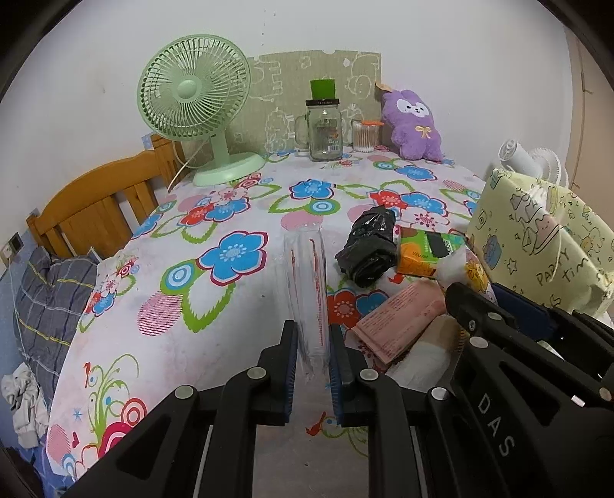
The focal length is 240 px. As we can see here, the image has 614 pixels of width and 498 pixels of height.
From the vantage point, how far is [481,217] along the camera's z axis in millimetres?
190

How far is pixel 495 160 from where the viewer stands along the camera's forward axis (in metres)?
0.608

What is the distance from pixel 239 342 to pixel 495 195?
0.259 metres

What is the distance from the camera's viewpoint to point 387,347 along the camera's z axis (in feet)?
0.493

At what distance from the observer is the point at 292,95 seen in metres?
0.483

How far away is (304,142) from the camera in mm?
560

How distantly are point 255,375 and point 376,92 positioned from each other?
2.229ft

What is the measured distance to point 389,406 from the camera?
0.060 m

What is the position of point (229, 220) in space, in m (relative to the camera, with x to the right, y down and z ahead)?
(-0.112, -0.066, 0.316)

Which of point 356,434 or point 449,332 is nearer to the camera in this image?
point 356,434

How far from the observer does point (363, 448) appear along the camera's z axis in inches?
4.23

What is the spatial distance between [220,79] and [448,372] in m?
0.483

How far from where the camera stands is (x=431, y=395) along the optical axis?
6.4 centimetres

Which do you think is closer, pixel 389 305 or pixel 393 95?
pixel 389 305

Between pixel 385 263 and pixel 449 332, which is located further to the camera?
pixel 385 263

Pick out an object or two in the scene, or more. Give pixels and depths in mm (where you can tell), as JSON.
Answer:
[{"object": "purple plush", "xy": [413, 126], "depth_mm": 441}, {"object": "wooden headboard", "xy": [96, 207]}, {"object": "long clear plastic pack", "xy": [305, 268]}, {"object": "glass jar", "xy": [325, 130]}, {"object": "pink pack", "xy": [399, 318], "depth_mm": 164}, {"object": "green fan", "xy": [196, 100], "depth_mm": 290}]

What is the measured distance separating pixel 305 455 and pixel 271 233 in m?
0.233

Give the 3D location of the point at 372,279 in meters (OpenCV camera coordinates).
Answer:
(0.051, 0.010, 0.187)
